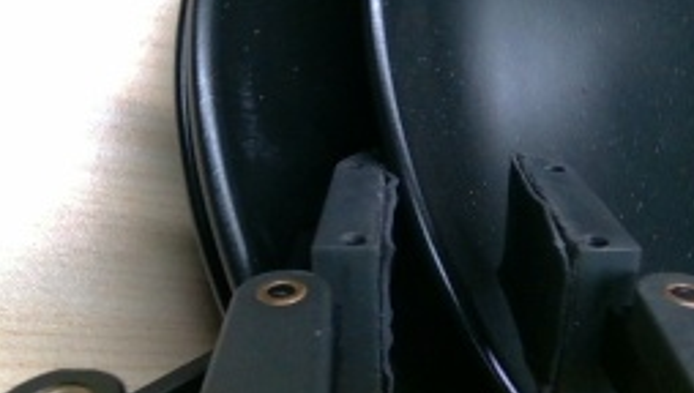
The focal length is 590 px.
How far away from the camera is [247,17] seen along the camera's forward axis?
102mm

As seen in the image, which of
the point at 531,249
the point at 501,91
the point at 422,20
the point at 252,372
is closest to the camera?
the point at 252,372

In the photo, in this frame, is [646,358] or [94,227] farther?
[94,227]

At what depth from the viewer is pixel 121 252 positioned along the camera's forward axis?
4.53 inches

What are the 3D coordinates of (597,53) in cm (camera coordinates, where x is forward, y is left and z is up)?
(17.7, -7.8, 4.5)

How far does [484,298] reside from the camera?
0.335 ft

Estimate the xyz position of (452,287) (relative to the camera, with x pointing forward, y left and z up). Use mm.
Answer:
(94, -17, -15)

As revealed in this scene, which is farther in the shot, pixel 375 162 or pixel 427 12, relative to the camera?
pixel 427 12

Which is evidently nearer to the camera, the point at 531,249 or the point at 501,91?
the point at 531,249

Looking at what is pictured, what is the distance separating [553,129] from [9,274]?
0.131m

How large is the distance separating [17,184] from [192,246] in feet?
0.107

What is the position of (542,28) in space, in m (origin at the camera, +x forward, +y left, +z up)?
(0.167, -0.057, 0.049)

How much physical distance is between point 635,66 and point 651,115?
17 mm

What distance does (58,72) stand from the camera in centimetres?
11.9

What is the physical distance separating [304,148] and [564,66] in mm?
101

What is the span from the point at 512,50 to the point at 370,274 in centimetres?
10.8

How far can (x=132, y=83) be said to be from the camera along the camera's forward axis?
0.127 meters

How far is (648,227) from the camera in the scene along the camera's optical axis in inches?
6.63

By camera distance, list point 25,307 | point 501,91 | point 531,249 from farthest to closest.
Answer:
point 501,91 > point 25,307 > point 531,249

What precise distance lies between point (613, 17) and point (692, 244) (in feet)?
0.251

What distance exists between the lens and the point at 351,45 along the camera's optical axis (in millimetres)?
123

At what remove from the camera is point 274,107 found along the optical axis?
10.3 centimetres

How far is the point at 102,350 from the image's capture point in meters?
0.108
